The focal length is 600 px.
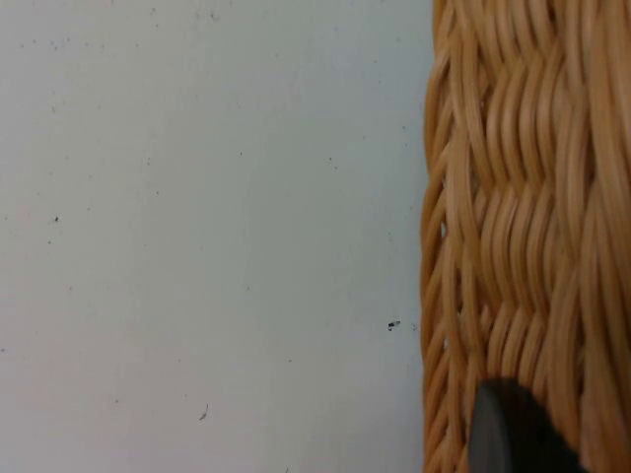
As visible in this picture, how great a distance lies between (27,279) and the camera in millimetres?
189

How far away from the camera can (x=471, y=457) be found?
4.72 inches

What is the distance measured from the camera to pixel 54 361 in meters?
0.194

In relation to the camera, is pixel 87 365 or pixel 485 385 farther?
pixel 87 365

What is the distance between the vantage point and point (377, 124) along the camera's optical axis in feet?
0.855

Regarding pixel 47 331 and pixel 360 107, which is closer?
pixel 47 331

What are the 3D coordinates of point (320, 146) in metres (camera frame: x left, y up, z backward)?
(-0.001, 0.041, -0.246)

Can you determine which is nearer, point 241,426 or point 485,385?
point 485,385

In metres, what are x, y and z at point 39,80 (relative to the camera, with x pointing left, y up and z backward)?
(0.087, 0.052, -0.190)

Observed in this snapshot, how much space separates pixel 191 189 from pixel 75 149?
0.133 feet

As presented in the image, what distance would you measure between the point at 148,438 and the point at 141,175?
9.1 centimetres

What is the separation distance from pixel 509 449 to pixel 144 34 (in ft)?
0.587

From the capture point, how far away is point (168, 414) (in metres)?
0.215

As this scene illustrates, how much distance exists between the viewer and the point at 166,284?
0.213 meters

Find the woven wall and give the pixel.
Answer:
(523, 218)

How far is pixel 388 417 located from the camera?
270mm

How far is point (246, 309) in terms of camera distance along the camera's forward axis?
0.231 m

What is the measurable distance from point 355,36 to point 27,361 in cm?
17.4
